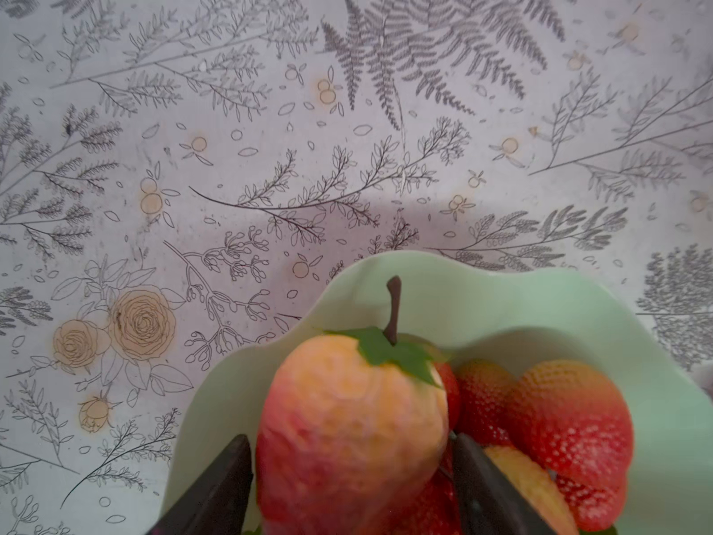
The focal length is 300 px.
Operator: At what distance from the camera does pixel 442,92 appear?
Robot: 0.170 meters.
Operator: Camera-to-pixel 194,324 range?
Robot: 0.171 meters.
Operator: Depth reading at pixel 120,382?
Robot: 0.171 meters.
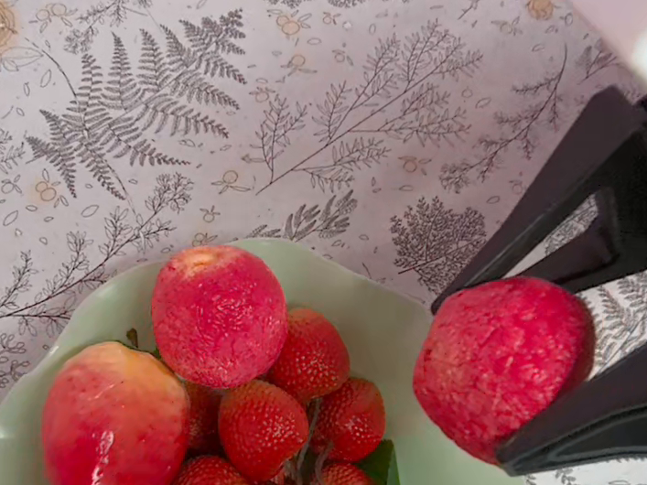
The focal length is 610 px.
Operator: At what distance from the camera does pixel 130,377 appear?
Robot: 0.229 meters.
Operator: Camera-to-pixel 414,74 range?
Robot: 0.400 meters.
Operator: Depth reading at pixel 82,263?
Robot: 0.337 meters.
